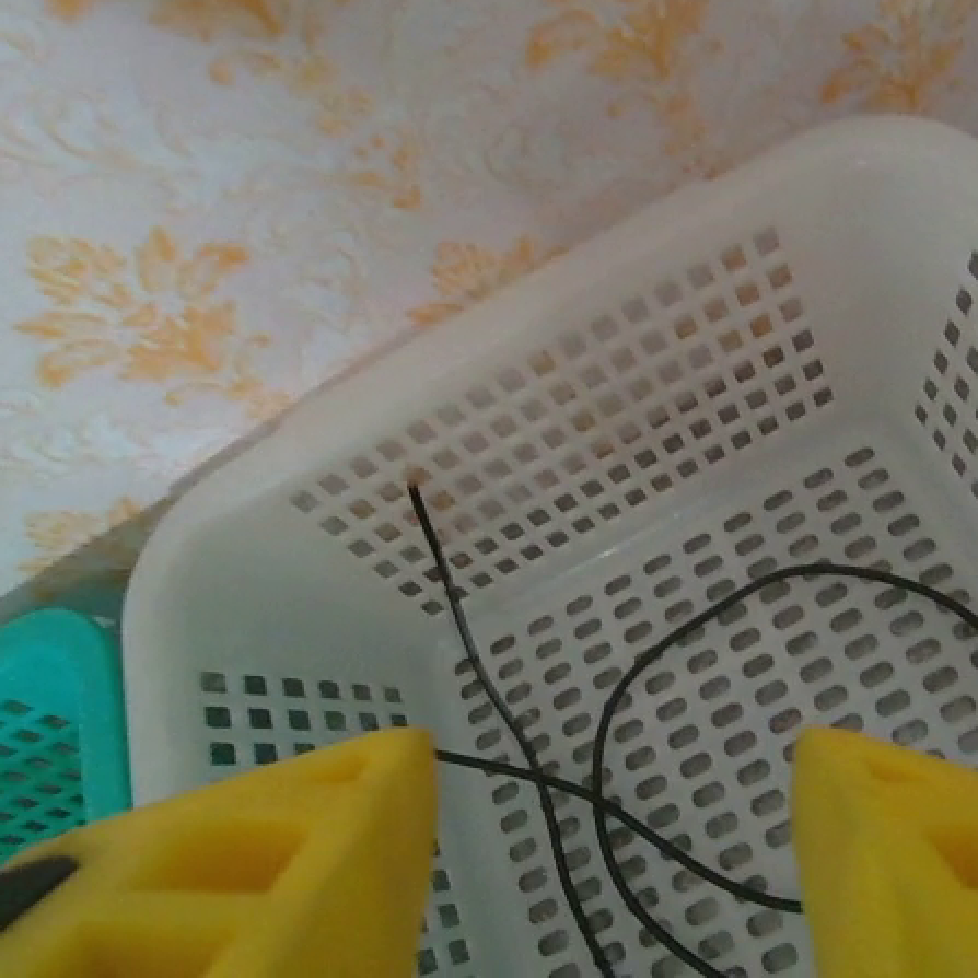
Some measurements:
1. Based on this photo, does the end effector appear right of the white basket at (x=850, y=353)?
No.
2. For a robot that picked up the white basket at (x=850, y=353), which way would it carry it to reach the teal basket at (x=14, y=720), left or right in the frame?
Left.
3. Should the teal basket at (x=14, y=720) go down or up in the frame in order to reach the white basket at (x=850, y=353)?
Up.
